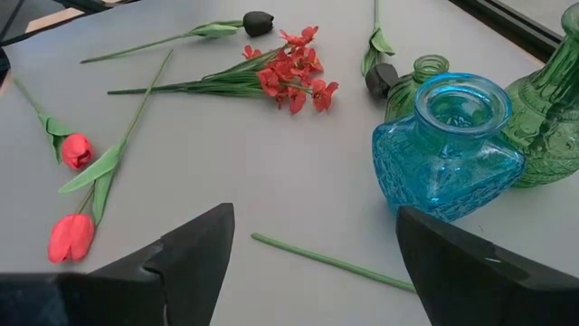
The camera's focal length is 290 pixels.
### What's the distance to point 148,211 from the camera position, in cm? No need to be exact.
31 cm

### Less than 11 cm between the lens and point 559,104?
No

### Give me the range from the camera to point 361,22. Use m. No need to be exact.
0.43 m

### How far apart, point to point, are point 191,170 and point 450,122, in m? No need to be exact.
0.26 m

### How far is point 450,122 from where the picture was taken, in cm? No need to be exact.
17 cm

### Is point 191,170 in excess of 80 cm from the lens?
No

